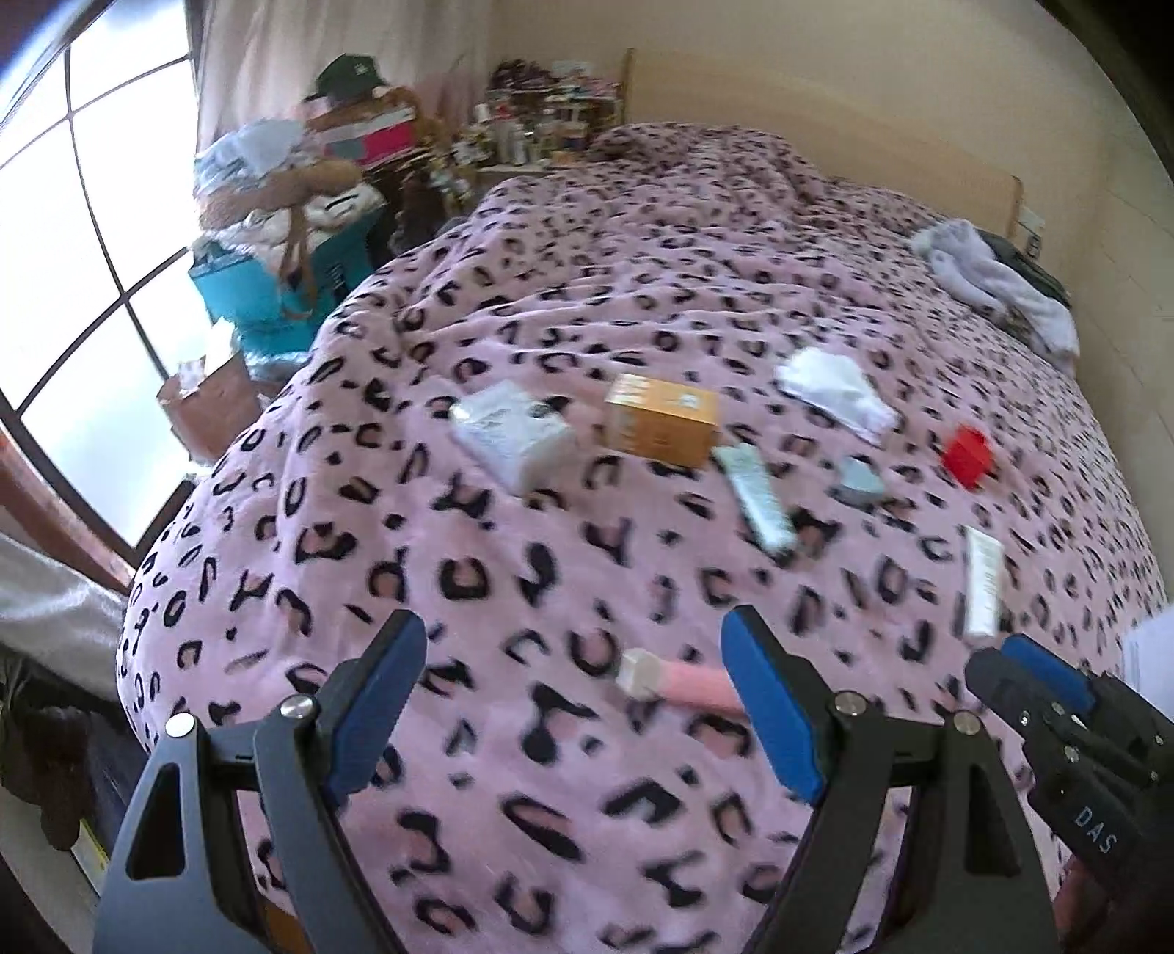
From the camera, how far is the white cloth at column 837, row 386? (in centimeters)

Estimated at 36.7 centimeters.

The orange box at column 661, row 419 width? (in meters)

0.084 meters wide.

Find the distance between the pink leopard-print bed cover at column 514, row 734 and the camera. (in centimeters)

The depth is 22.6 centimeters.

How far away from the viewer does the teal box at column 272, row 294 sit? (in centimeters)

That's 70.2 centimeters.

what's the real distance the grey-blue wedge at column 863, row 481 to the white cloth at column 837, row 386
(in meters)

approx 0.101 meters

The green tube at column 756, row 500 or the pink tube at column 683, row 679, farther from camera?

That would be the green tube.

